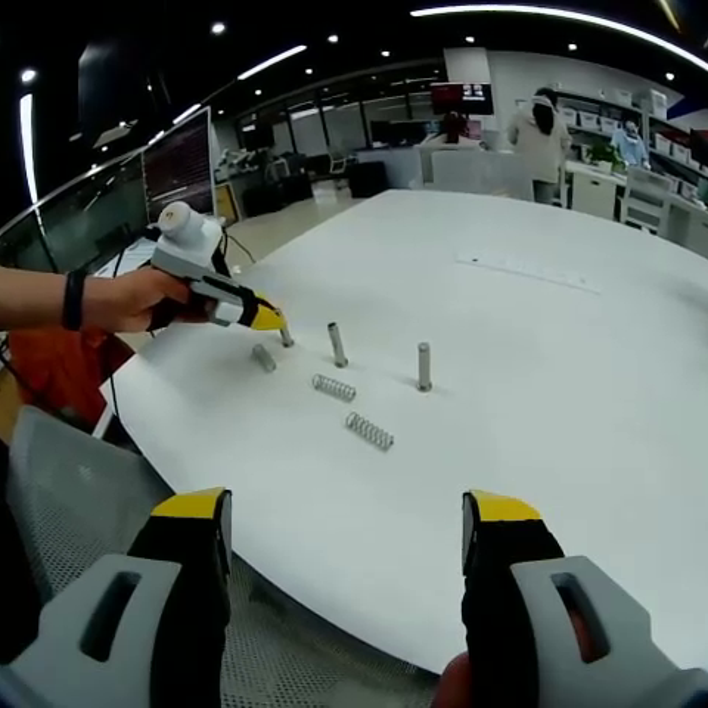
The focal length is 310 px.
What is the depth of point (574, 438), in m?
0.236
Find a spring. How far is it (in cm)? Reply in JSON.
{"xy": [359, 424], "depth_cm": 30.5}
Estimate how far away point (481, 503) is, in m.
0.089
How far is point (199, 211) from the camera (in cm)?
53.7
